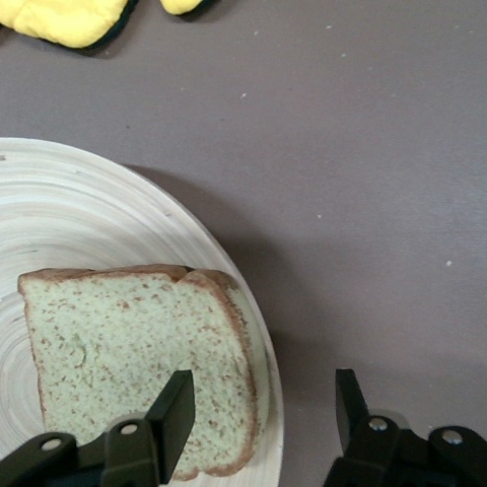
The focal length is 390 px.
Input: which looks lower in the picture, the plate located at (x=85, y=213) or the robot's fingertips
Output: The robot's fingertips.
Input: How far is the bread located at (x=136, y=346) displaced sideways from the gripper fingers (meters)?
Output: Left: 0.066 meters.
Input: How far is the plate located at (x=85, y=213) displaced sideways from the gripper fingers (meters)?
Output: Left: 0.104 meters.
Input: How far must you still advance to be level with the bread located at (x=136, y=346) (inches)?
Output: 1.4 inches.
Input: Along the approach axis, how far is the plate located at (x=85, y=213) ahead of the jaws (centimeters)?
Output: 6.7 centimeters.
